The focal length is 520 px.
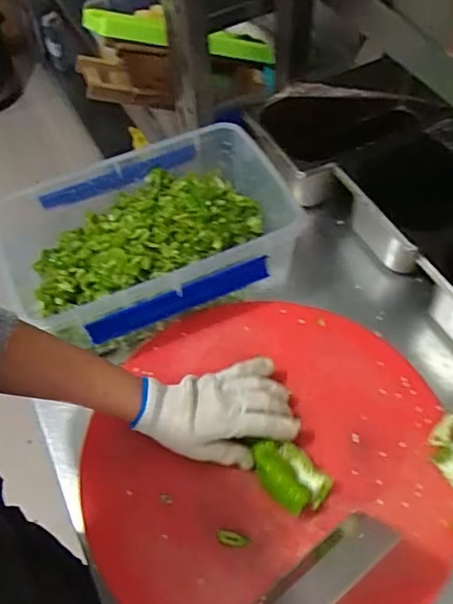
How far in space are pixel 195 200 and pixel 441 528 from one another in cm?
48.9

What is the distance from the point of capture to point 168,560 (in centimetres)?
51.0

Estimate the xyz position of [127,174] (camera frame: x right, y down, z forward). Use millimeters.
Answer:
(-138, -176, 736)

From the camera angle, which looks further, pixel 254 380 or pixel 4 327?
pixel 254 380

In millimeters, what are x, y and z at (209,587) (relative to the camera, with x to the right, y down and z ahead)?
(-16, 278, 489)

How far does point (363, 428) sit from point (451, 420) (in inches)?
3.72

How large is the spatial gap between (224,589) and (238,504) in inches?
3.24

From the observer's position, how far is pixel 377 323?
0.674 meters

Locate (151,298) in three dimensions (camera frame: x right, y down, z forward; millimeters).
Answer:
(-87, -4, 603)

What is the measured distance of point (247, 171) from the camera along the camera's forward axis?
777 millimetres

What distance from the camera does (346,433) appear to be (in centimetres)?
57.7

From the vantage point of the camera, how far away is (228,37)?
0.901 m

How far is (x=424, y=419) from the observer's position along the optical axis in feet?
1.901

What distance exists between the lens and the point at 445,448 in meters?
0.552

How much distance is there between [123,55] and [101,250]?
1.225 ft

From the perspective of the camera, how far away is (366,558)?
413 millimetres

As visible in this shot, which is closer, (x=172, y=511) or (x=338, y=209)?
(x=172, y=511)

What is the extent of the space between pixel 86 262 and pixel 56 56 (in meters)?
1.436

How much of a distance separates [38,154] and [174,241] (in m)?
1.763

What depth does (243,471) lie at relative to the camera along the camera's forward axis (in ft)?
1.806

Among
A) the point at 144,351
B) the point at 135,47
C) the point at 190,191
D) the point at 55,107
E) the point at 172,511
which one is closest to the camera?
the point at 172,511

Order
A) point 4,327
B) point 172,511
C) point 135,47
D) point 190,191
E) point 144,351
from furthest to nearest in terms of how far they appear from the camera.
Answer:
point 135,47 → point 190,191 → point 144,351 → point 172,511 → point 4,327
